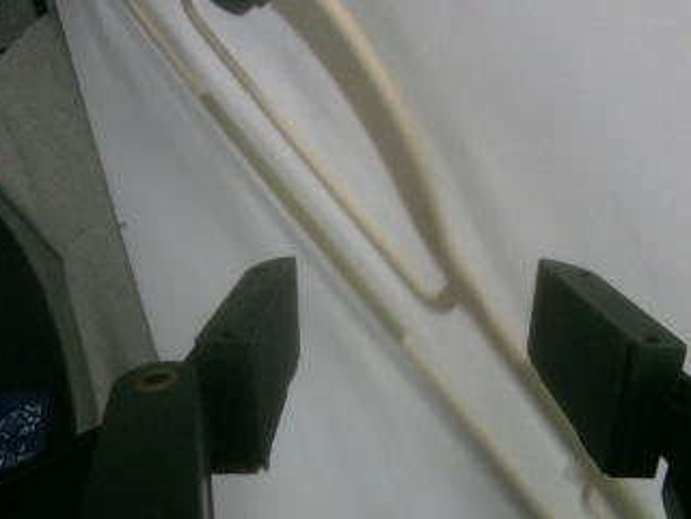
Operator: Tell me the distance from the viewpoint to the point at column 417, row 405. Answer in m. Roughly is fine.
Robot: 0.21 metres, roughly.
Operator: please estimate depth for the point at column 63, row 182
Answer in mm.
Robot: About 290 millimetres.
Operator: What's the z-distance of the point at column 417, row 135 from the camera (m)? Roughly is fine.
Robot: About 0.24 metres from the camera.
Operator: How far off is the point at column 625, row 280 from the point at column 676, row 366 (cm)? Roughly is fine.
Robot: The distance is about 18 centimetres.
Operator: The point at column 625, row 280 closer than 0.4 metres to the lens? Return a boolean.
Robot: true
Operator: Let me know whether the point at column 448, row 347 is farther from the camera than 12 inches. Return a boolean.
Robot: false
